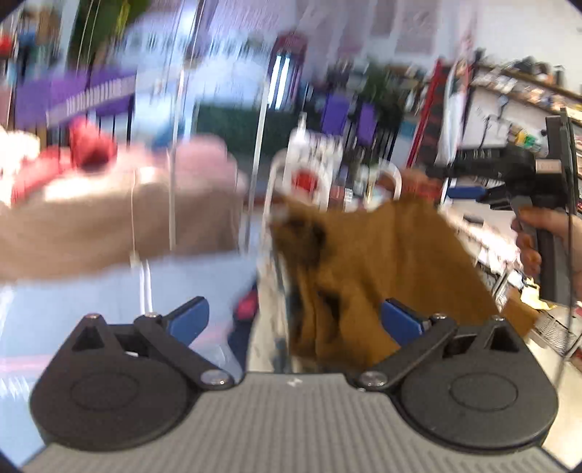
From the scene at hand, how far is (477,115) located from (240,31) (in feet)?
9.86

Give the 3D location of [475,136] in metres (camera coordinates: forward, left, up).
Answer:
(2.264, -1.953, 1.005)

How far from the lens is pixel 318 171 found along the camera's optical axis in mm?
973

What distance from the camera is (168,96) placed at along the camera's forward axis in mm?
2437

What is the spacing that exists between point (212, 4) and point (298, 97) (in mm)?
1805

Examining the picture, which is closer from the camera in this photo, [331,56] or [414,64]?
[414,64]

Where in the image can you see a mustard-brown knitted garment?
[367,269]

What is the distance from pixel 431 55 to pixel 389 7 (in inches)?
45.22

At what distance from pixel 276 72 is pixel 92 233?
3218 mm

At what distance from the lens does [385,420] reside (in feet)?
0.15

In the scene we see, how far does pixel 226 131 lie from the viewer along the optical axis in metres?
3.06

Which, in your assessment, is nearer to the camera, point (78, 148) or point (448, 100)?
point (78, 148)

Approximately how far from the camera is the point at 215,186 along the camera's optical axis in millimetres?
1145

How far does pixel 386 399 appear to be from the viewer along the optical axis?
0.05 m

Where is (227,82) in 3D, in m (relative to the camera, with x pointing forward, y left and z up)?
(3.017, 0.776, 1.876)

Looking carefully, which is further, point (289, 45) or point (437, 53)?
point (289, 45)

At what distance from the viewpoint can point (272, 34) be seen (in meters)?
2.98

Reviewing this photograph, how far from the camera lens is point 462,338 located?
3.02 inches
